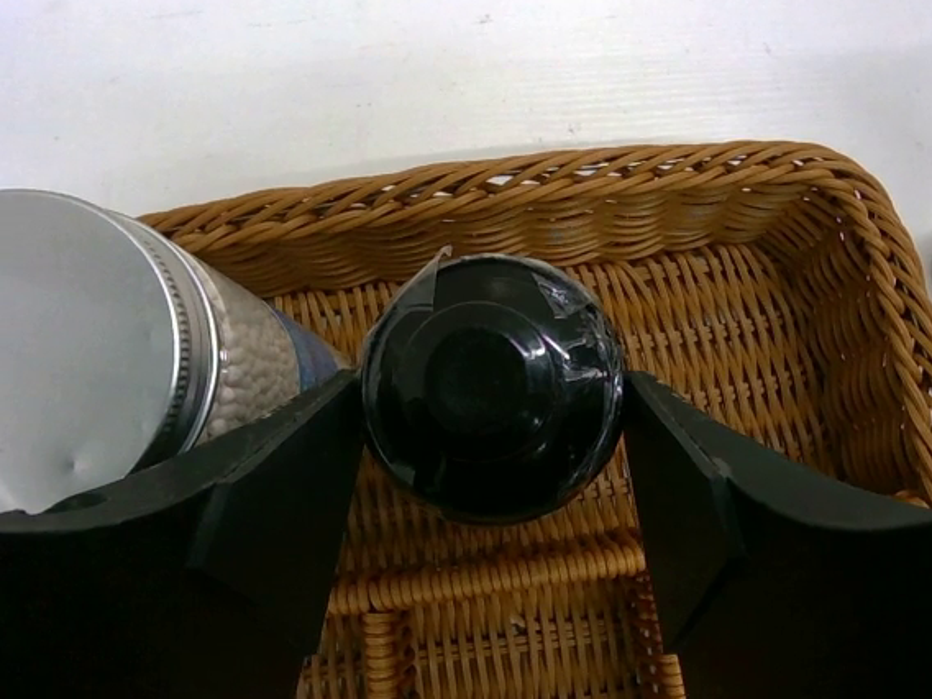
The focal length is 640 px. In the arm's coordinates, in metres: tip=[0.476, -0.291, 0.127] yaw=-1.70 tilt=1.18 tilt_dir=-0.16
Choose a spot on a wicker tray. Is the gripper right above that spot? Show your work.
Wicker tray: pixel (752, 268)
Where the gripper would land: (492, 385)
Offset right in the image ≈ 0.109 m
Offset up in the image ≈ 0.065 m
Image right, in the arm's axes = (cos(yaw), sin(yaw)) = (cos(-1.70), sin(-1.70)) = (-0.129, -0.992)
Image up, in the arm's axes = (-sin(yaw), cos(yaw)) = (0.992, -0.129)
Move = offset right * image right + offset up * image up = 0.109 * (-0.129, -0.992) + 0.065 * (0.992, -0.129) = (0.050, -0.117) m
Goal = tip + move = (0.476, -0.291) + (0.050, -0.117) = (0.526, -0.408) m
Distance to move = sqrt(0.050^2 + (-0.117)^2) = 0.127 m
Lined up (within 0.02 m)? 0.127 >= 0.02, so no
